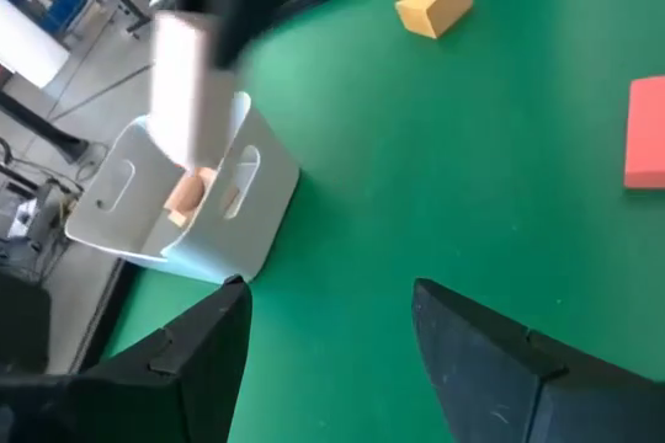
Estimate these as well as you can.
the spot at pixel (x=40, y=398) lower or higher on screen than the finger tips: lower
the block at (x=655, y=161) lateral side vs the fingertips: right
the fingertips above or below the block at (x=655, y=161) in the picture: below
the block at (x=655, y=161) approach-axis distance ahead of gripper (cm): 8.8
